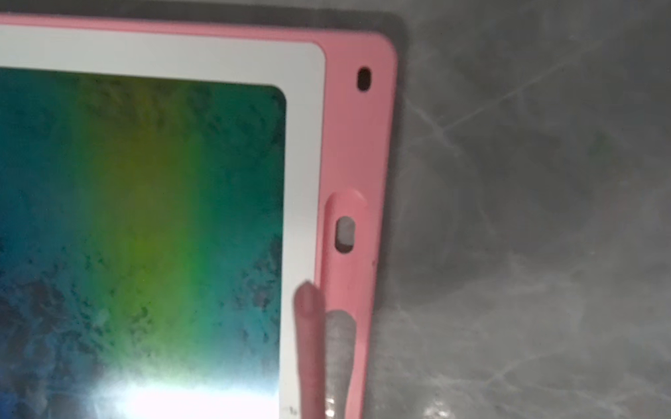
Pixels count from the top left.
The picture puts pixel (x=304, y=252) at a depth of 116 millimetres.
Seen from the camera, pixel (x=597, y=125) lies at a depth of 111 millimetres.
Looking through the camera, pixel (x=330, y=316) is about 120 millimetres away.
